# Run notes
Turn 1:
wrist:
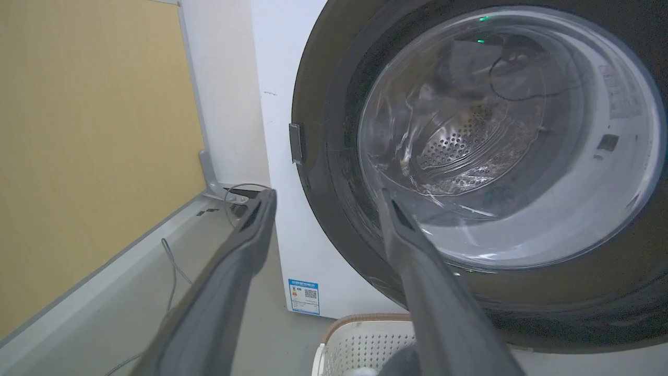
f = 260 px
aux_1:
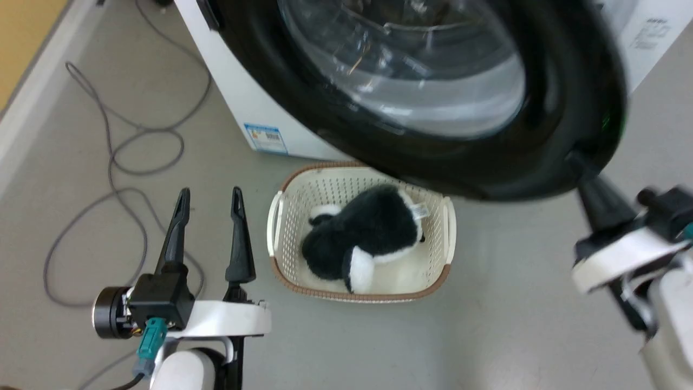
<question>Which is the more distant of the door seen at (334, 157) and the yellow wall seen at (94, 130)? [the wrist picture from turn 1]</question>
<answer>That would be the yellow wall.</answer>
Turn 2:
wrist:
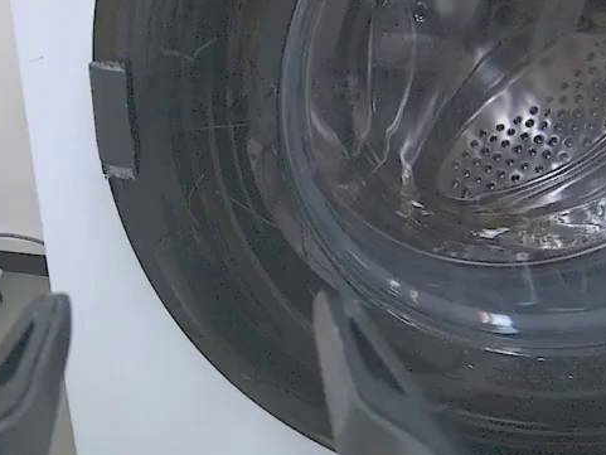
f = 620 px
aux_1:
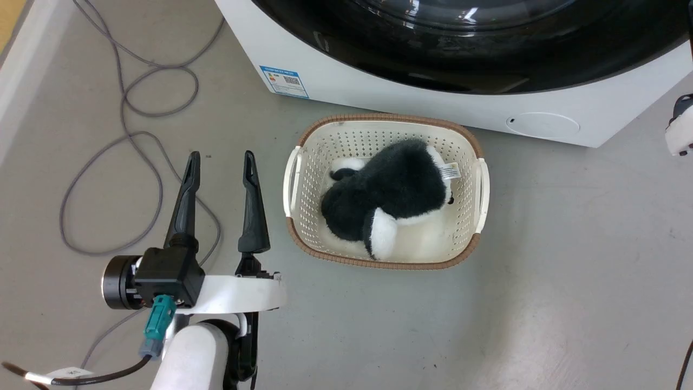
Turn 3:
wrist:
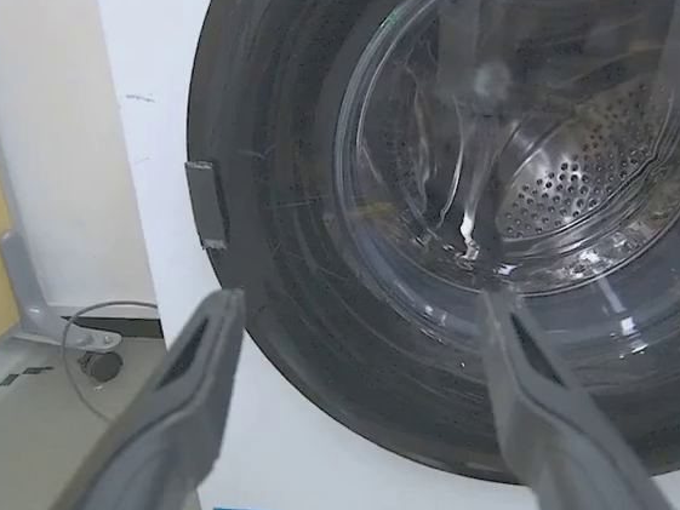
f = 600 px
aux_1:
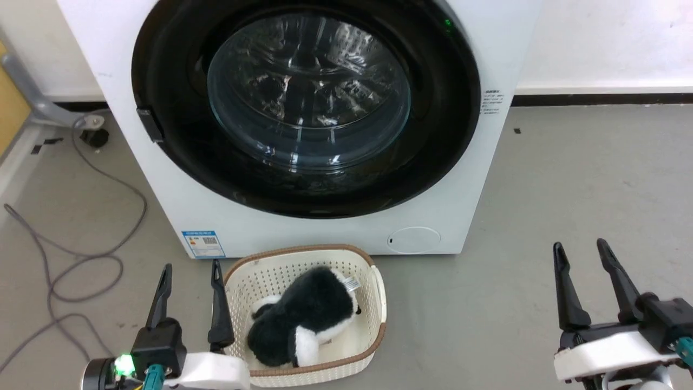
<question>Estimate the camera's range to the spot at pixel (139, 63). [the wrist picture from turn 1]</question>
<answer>I'd say 0.747 m.</answer>
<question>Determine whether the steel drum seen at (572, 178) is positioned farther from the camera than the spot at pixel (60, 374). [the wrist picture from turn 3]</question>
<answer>No</answer>
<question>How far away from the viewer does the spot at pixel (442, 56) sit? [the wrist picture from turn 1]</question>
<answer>It's about 0.342 m away.</answer>
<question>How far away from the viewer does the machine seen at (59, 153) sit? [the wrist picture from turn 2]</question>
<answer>Estimated at 0.366 m.</answer>
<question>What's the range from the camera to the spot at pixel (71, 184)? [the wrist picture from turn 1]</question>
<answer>0.617 m, roughly.</answer>
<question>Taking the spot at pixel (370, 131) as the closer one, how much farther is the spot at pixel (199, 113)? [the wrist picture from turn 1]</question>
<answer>That's about 0.610 m.</answer>
